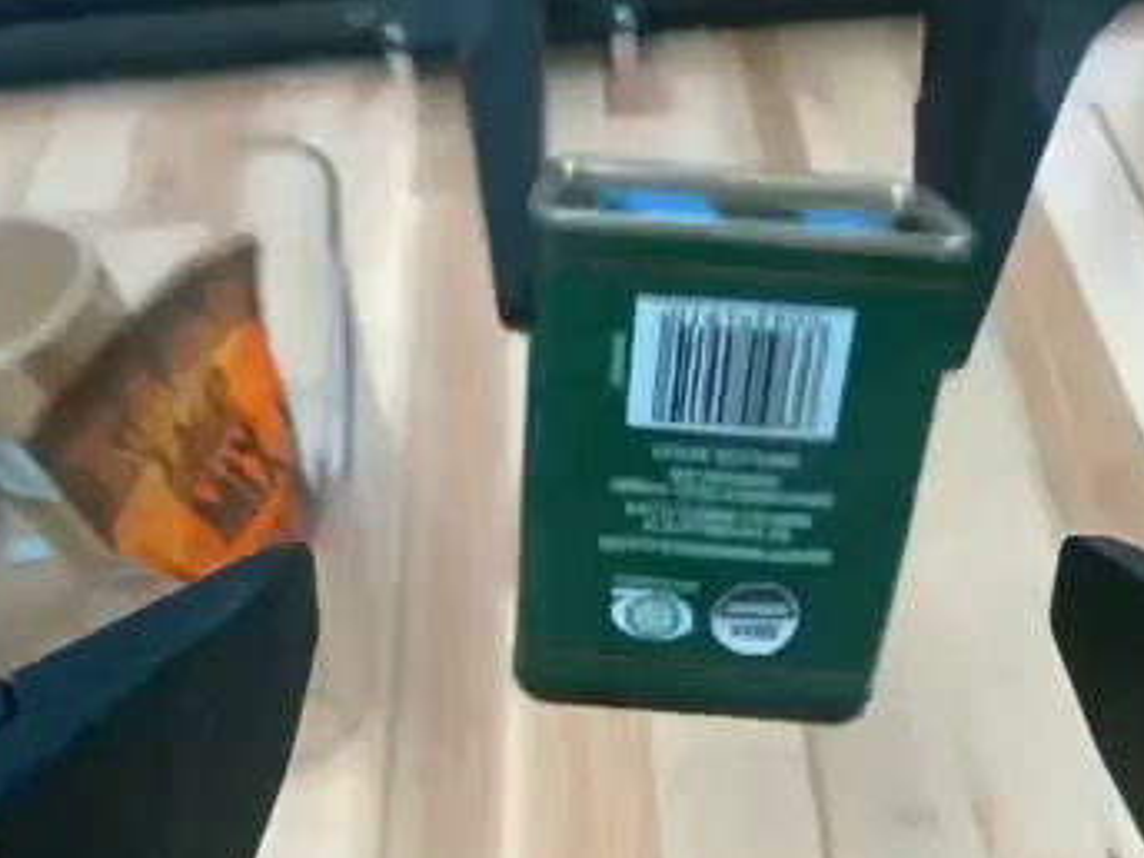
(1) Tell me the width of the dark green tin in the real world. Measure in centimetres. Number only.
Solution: 5.4
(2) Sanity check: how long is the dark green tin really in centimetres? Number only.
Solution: 8.2
